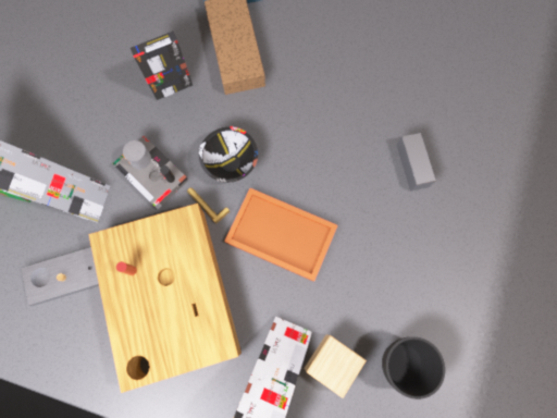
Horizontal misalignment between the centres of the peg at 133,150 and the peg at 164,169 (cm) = 5.4 cm
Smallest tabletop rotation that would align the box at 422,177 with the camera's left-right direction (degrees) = 78 degrees
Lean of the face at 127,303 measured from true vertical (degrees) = 90 degrees
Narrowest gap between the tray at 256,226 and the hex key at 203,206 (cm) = 1.2 cm
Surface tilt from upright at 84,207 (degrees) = 42 degrees
